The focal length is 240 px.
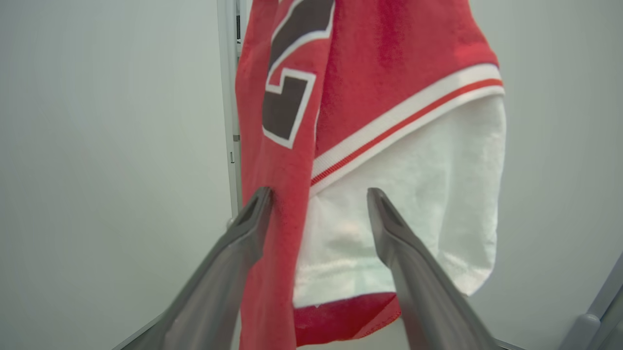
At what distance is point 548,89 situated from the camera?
1.392 ft

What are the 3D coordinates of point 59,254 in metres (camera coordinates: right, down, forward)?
(-0.455, 0.146, 0.405)

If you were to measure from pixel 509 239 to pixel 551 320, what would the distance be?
216 millimetres

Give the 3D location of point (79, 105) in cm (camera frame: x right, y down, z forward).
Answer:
(-39.5, -11.6, 38.7)

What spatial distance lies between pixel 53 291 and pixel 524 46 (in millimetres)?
980

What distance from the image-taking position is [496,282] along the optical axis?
0.549 meters

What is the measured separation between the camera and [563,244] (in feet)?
1.544

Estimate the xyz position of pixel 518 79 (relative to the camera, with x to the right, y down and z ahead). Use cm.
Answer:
(39.8, -18.1, 44.1)

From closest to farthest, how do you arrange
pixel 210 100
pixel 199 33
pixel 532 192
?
pixel 532 192, pixel 199 33, pixel 210 100

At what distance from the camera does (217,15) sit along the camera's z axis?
1.862 ft

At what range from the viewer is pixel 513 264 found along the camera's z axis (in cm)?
52.3

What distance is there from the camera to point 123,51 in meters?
0.422

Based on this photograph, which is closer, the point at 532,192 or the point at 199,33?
the point at 532,192

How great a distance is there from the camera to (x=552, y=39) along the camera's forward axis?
1.315 ft

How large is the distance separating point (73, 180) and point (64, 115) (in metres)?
0.113

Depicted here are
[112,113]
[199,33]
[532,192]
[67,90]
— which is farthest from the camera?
[199,33]

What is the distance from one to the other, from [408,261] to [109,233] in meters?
0.604

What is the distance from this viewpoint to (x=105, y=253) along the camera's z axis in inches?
18.64

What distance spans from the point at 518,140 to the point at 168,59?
74.2cm

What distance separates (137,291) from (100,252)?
145mm

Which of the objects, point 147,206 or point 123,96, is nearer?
point 123,96

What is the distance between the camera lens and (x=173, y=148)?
55.5 cm

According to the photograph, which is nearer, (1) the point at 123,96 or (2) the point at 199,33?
(1) the point at 123,96
